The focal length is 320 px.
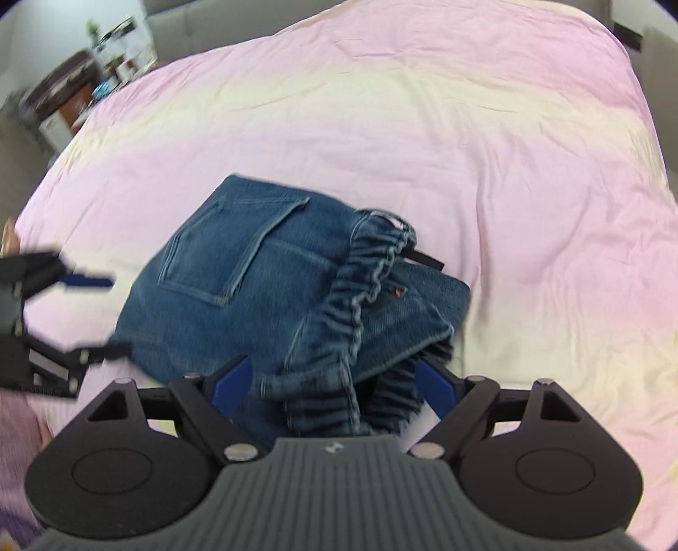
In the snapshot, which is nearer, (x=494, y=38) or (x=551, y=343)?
(x=551, y=343)

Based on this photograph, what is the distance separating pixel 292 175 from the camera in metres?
0.425

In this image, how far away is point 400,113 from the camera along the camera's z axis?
45.5 centimetres

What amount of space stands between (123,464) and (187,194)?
1.598ft

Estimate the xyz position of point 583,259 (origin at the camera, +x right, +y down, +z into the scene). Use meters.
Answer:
(0.280, -0.027, 0.284)

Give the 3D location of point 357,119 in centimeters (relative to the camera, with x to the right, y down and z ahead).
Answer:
(2.4, -26.6, 46.4)

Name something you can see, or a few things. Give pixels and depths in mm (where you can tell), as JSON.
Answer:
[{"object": "pink cover", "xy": [466, 149], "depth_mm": 393}, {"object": "elastic waistband", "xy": [364, 272]}, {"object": "cluttered dark shelf", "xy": [79, 85]}, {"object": "jeans", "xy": [237, 297]}]

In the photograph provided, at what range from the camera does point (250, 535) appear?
0.034 meters

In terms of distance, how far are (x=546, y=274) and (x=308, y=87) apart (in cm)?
55.7

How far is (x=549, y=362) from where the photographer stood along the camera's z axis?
243mm

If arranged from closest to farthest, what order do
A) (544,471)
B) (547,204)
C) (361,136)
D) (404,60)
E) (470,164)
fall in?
1. (544,471)
2. (547,204)
3. (470,164)
4. (361,136)
5. (404,60)

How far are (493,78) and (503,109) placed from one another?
0.380ft

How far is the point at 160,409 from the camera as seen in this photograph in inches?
3.01

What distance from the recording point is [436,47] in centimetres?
52.9

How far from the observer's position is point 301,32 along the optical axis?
71.7 cm

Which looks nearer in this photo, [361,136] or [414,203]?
[414,203]

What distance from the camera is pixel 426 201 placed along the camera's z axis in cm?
36.1

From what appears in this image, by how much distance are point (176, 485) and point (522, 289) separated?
324mm
